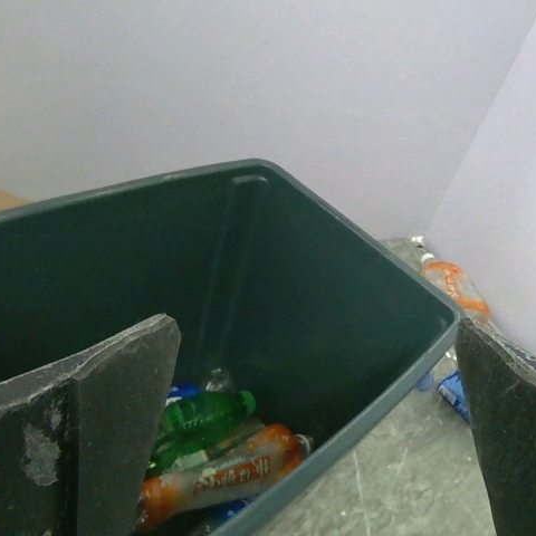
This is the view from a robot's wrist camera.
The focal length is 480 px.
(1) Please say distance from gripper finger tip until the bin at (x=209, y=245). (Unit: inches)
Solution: From the end effector fingertips to the bin at (x=209, y=245) it is 14.8 inches.
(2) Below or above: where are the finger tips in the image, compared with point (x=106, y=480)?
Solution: The finger tips appear above point (x=106, y=480) in the image.
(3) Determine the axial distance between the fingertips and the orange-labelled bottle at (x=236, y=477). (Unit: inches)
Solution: Depth-wise, along the approach, the orange-labelled bottle at (x=236, y=477) lies in front of the fingers by 2.4 inches.
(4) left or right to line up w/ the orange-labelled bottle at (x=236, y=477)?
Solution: The lateral correction needed for the orange-labelled bottle at (x=236, y=477) is to the left.
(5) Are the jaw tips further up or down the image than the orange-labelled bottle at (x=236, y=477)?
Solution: The jaw tips are further up in the image.
